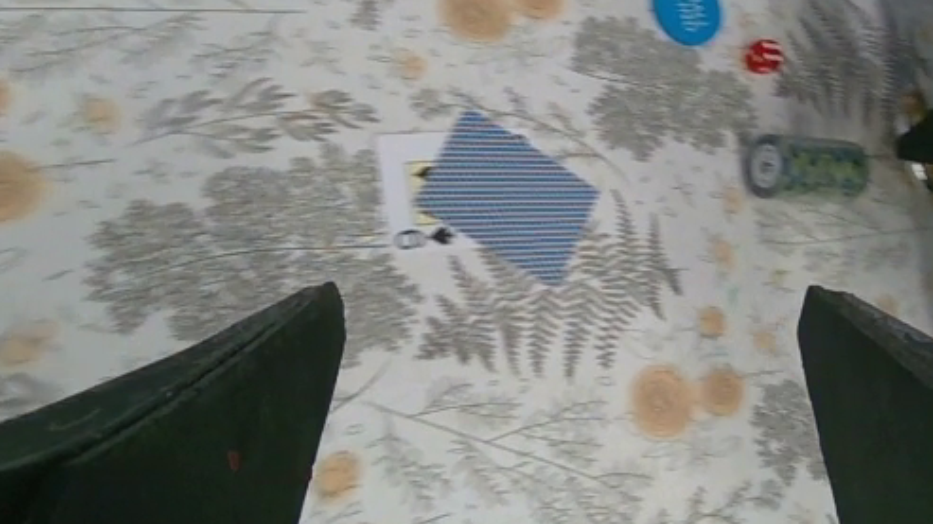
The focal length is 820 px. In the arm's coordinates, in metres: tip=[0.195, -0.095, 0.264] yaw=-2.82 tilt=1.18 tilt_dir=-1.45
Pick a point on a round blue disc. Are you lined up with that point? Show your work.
Round blue disc: at (687, 8)
Going straight down, the gripper lands at: (331, 376)
Error right in the image ≈ 0.199 m
Error up in the image ≈ 0.230 m
Image right, in the arm's axes = (cos(yaw), sin(yaw)) = (cos(-2.82), sin(-2.82)) = (-0.949, -0.316)
Image up, in the arm's axes = (-sin(yaw), cos(yaw)) = (0.316, -0.949)
Move = error right × image right + error up × image up = 0.199 × (-0.949, -0.316) + 0.230 × (0.316, -0.949) = (-0.116, -0.281) m
Target = tip + move = (0.195, -0.095) + (-0.116, -0.281) = (0.079, -0.376) m
Length of the move = √((-0.116)² + (-0.281)²) = 0.304 m
Lined up (within 0.02 m)? 0.304 ≥ 0.02, so no
